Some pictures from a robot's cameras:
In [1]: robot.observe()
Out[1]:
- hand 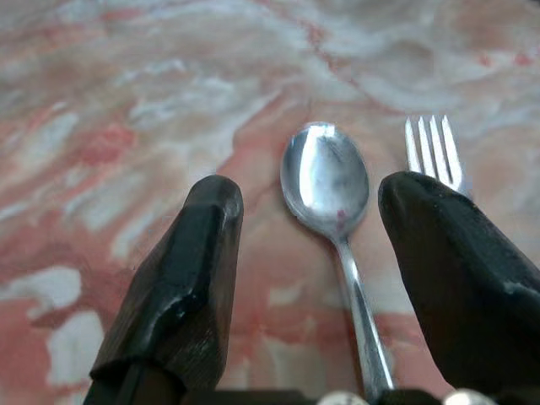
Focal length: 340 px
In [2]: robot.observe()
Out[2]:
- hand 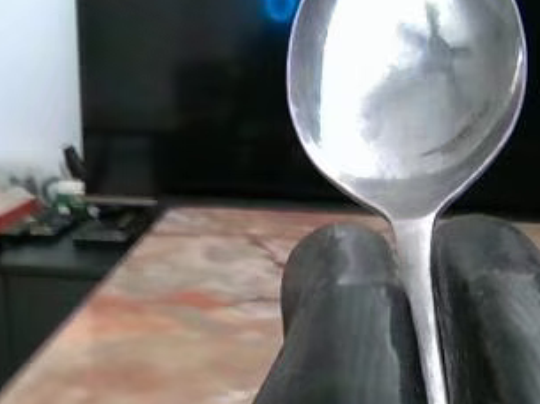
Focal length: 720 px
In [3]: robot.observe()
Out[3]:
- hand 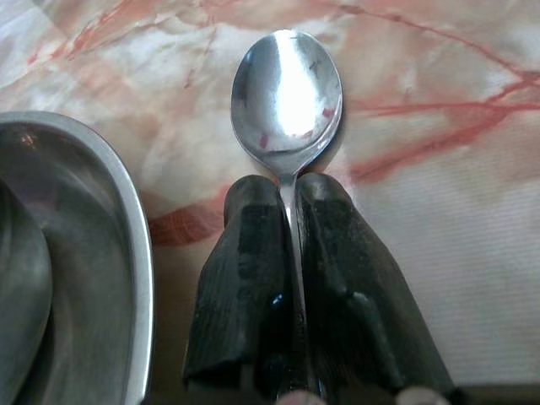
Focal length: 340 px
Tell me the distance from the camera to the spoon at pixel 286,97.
4.7 inches

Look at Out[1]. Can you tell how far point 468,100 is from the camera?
8.4 inches

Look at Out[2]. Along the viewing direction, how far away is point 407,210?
4.4 inches

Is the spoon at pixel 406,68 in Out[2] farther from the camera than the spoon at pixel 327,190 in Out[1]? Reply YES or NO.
NO

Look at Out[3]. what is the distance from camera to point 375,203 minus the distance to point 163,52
-3.1 inches

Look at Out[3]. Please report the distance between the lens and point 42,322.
3.9 inches

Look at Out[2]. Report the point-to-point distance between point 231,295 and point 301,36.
21.8 inches

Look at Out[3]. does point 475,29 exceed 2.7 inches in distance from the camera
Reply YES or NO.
YES

